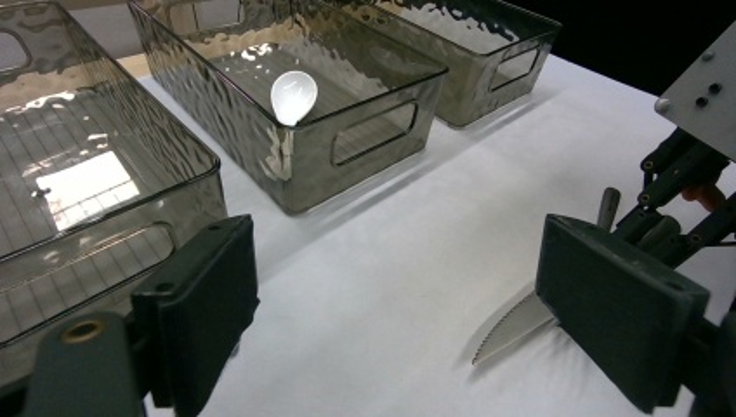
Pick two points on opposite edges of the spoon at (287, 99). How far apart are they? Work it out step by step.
True size: about 3.9 cm
Endpoints: (271, 99), (315, 99)
Size in pixels = 315 - 271 = 44 px
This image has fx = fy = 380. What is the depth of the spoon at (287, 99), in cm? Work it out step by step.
Distance = focal length * true size / size in pixels = 380 * 3.9 / 44 = 33.7 cm
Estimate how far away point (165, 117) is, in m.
0.221
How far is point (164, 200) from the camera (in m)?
0.173
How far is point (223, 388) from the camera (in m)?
0.187
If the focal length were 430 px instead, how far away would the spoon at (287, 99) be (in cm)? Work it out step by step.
Distance = focal length * true size / size in pixels = 430 * 3.9 / 44 = 38.1 cm
